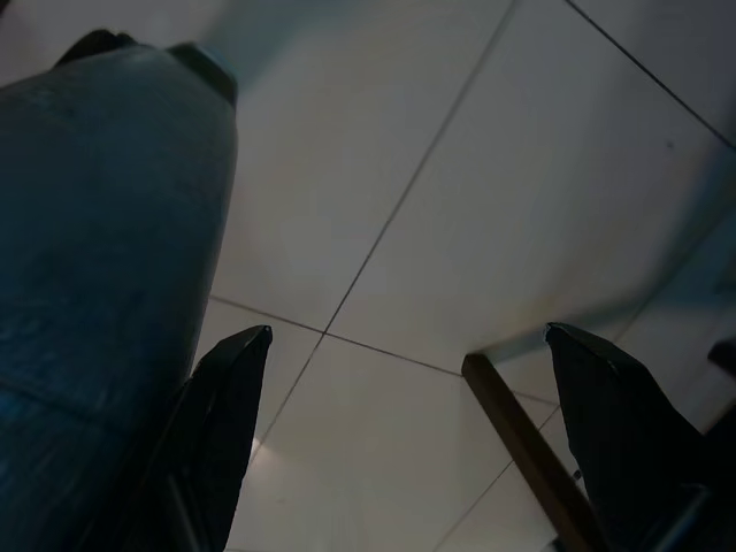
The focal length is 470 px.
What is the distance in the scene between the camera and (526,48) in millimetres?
588

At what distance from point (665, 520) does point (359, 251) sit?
60.1cm

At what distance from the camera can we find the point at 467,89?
0.581 metres

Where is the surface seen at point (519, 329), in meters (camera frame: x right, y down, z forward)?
(0.268, 0.105, 0.835)

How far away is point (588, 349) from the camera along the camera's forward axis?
9.6cm

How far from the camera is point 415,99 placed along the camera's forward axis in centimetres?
57.0

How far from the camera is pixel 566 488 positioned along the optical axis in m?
0.634

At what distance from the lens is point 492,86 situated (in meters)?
0.594

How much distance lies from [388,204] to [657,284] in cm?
55.9

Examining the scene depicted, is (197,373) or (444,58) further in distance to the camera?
(444,58)

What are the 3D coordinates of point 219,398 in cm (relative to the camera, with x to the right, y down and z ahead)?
(-2.5, 2.1, 7.8)

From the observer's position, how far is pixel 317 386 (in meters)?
0.777

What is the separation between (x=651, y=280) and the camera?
0.854 meters

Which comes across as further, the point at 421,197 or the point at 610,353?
the point at 421,197

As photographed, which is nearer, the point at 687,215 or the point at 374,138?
the point at 374,138

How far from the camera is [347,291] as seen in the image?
27.72 inches

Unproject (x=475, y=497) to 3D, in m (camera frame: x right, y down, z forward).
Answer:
(0.236, 0.498, 1.034)

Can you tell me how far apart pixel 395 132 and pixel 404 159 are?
39mm

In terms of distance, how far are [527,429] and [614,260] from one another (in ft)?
1.113

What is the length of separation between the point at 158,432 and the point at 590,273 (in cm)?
86.4

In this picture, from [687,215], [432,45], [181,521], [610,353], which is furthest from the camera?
[687,215]

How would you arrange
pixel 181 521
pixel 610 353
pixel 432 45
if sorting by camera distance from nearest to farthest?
pixel 181 521, pixel 610 353, pixel 432 45

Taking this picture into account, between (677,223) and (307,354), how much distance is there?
68.0cm
